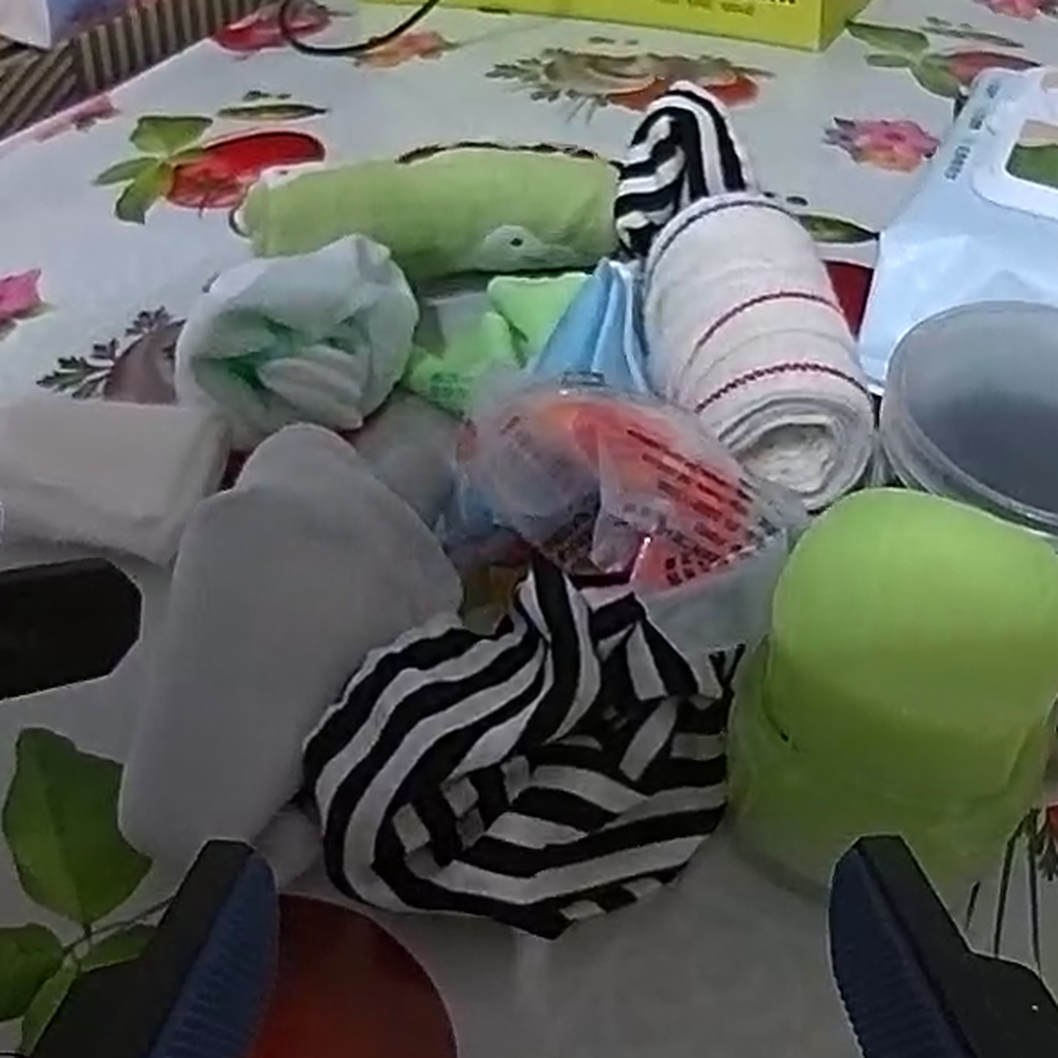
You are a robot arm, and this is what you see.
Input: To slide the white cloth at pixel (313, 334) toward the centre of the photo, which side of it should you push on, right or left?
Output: Left
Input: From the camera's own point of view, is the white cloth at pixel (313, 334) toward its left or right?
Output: Left
